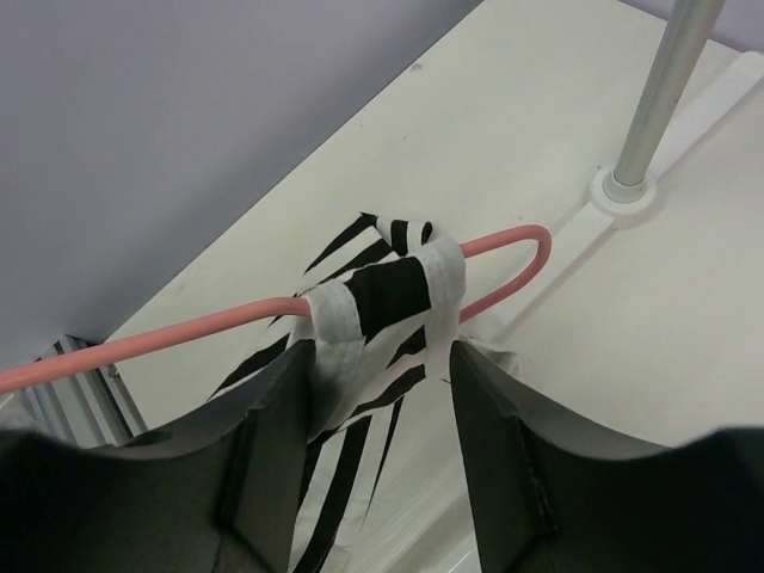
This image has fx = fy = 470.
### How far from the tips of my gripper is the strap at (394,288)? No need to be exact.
About 1 in.

